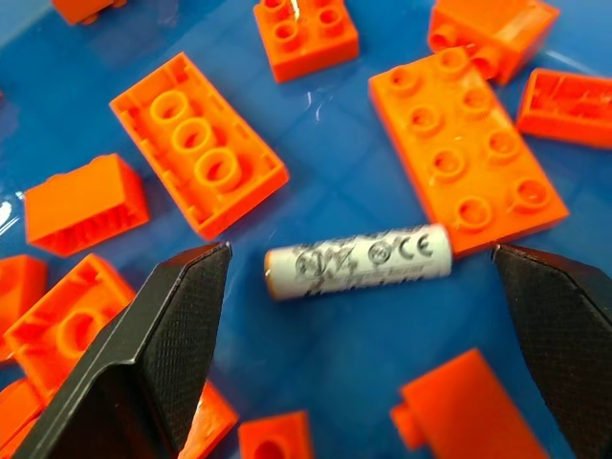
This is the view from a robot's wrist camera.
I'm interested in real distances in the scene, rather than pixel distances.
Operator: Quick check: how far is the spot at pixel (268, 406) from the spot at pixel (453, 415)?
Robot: About 1.7 inches, straight-line.
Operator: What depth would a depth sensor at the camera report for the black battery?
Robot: The camera can't see the black battery from here.
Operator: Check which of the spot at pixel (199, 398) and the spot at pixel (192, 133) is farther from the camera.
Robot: The spot at pixel (192, 133), it's more distant.
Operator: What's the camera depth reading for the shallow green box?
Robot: There isn't a shallow green box in this view.
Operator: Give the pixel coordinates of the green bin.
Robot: I can't see the green bin here.
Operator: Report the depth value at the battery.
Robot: The battery sits about 3.8 inches away.
